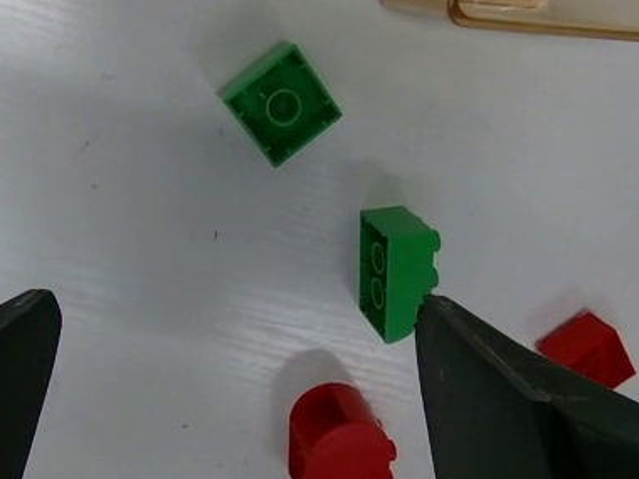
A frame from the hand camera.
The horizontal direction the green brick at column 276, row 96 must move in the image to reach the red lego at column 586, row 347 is right.
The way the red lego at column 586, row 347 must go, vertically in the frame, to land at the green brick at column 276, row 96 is up.
